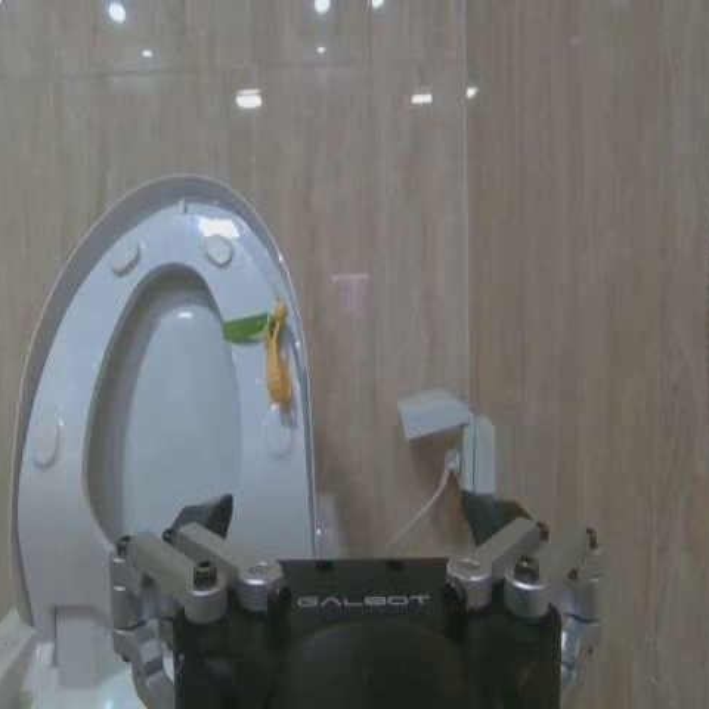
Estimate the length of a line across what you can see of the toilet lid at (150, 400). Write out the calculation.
Real size ≈ 37.9 cm
Endpoints: (18, 406), (309, 393)
Size in the image = sqrt((309 - 18)^2 + (406 - 393)^2) = 291 px
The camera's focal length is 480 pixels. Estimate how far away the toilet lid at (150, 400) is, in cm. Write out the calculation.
Depth = focal length * real size / size in the image = 480 * 37.9 / 291 = 62.5 cm
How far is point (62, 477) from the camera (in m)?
0.595
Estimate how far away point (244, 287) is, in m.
0.633
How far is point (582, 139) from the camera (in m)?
0.528
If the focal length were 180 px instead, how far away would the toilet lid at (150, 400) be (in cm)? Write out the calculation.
Depth = focal length * real size / size in the image = 180 * 37.9 / 291 = 23.4 cm
